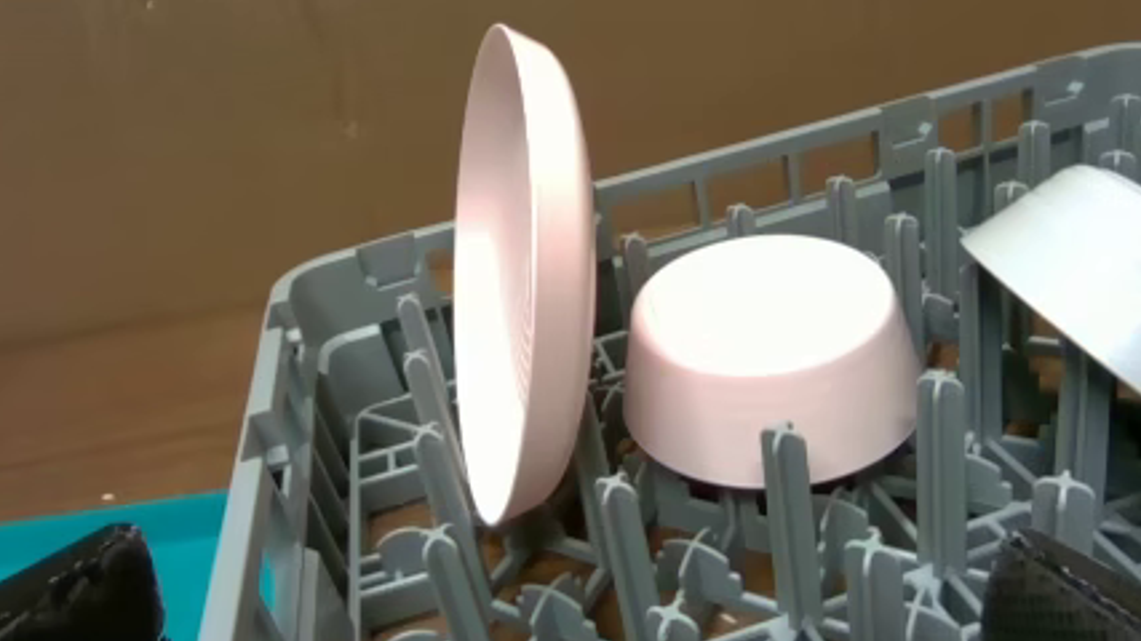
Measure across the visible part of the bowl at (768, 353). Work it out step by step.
Physical span ~ 10.3 cm
Edges: (626, 361), (915, 361)
Span in the image = 915 - 626 = 289 px
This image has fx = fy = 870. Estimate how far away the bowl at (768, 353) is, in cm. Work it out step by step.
Distance = focal length * physical span / span in the image = 870 * 10.3 / 289 = 31.0 cm
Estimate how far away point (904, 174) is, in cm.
45.7
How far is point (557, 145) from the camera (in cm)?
25.5
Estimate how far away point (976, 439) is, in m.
0.344
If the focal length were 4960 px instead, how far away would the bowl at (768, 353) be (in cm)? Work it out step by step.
Distance = focal length * physical span / span in the image = 4960 * 10.3 / 289 = 176.8 cm
